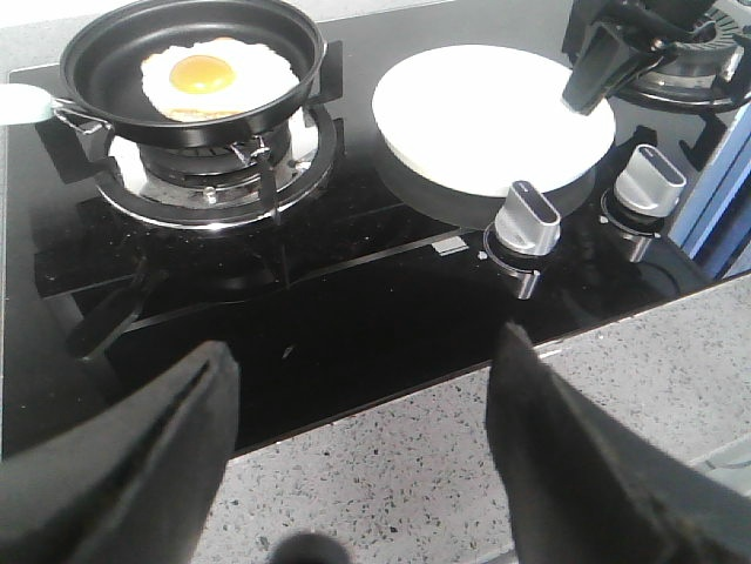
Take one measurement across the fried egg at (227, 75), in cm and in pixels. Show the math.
True size ≈ 9.5 cm
Edge pixels: (143, 91), (288, 65)
Size in the image = √((288 − 143)² + (91 − 65)²) = 147 px
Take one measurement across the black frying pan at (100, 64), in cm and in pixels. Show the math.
True size ≈ 15.6 cm
Edge pixels: (61, 74), (317, 74)
Size in the image = 317 − 61 = 256 px
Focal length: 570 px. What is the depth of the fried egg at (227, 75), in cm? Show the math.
Distance = focal length × true size ÷ size in the image = 570 × 9.5 ÷ 147 = 36.8 cm
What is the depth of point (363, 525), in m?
0.27
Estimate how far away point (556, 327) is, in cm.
33.9
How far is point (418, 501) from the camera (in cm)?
27.4
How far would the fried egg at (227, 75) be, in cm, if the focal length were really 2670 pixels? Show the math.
Distance = focal length × true size ÷ size in the image = 2670 × 9.5 ÷ 147 = 172.6 cm
